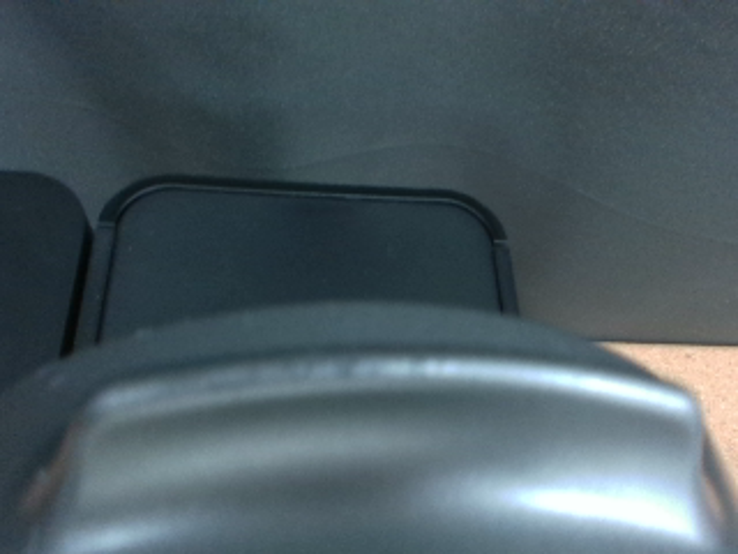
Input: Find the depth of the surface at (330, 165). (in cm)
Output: 37 centimeters
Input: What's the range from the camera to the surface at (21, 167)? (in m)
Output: 0.40 meters
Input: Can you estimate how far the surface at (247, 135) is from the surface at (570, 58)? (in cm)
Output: 15 centimeters
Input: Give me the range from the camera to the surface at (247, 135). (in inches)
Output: 13 inches
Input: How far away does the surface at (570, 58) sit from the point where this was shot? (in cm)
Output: 31 centimeters
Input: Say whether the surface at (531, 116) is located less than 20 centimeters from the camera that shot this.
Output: no
